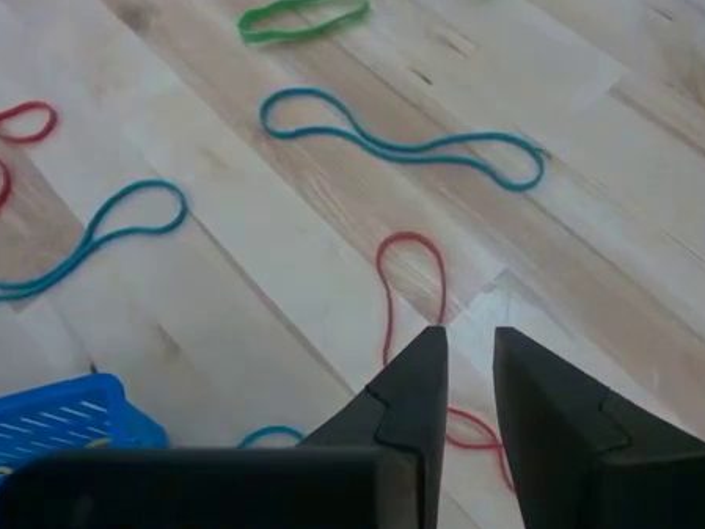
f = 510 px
Operator: How far is the blue bin @ x=46, y=419 from where the fingertips are?
A. 16.2cm
B. 8.8cm
Robot: A
